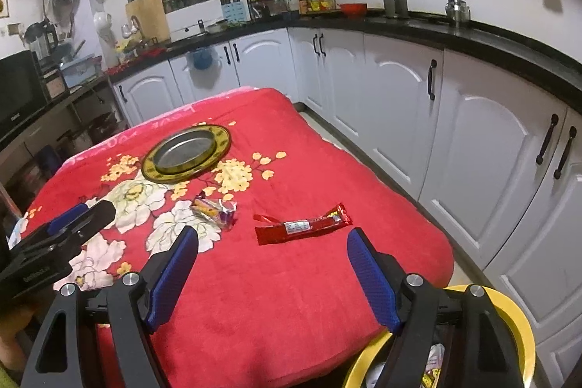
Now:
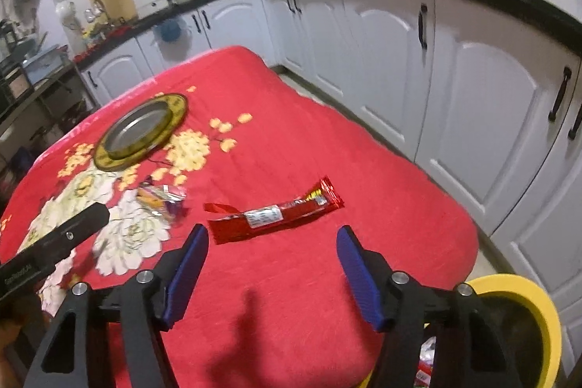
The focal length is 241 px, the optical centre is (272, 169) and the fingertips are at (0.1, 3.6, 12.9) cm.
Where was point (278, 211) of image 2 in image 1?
[307, 224]
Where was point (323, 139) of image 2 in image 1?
[340, 177]
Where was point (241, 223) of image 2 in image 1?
[280, 230]
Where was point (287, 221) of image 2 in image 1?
[313, 230]
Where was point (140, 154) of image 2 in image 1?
[189, 173]
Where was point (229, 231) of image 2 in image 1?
[271, 235]
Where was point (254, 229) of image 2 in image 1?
[290, 235]
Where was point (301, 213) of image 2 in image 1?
[323, 226]
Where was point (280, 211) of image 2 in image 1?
[309, 223]
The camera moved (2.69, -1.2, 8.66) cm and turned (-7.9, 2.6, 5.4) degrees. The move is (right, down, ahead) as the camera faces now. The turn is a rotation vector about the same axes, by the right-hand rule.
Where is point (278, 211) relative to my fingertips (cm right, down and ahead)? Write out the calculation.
In image 1: (307, 224)
Lens distortion: small
With the camera's turn undone = (307, 224) rotated by (7.9, -2.6, -5.4) degrees = (299, 187)
Shift in y = 187 - 211 = -24 px
Pixels from centre = 187 - 169 = 18 px
Depth = (focal length * move down - pixels from centre * move ahead) / shift = (241 * (-1.2) - 18 * 8.66) / (-24) = (-289.2 - 155.88) / (-24) = -445.08 / (-24) = 18.5 cm
Right of the camera = (x - centre x) * depth / focal length = (278 - 272) * 18.5 / 241 = 0.5 cm
Down from the camera = (y - centre y) * depth / focal length = (211 - 169) * 18.5 / 241 = 3.2 cm
Offset = (right, down, depth) - fingertips = (0.5, 3.2, 18.5) - (0.1, 3.6, 12.9) = (0.4, -0.4, 5.6) cm
Between the fingers? no
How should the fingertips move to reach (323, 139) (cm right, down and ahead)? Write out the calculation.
In image 1: (340, 177)
Lens distortion: small
With the camera's turn undone = (340, 177) rotated by (7.9, -2.6, -5.4) degrees = (328, 138)
Shift in x = 328 - 323 = 5 px, too small to triangulate
Estimated depth ≈ 24.9 cm
Right of the camera = (x - centre x) * depth / focal length = (323 - 272) * 24.9 / 241 = 5.3 cm
Down from the camera = (y - centre y) * depth / focal length = (139 - 169) * 24.9 / 241 = -3.1 cm
Offset = (right, down, depth) - fingertips = (5.3, -3.1, 24.9) - (0.1, 3.6, 12.9) = (5.2, -6.7, 12.0) cm
Between the fingers? no
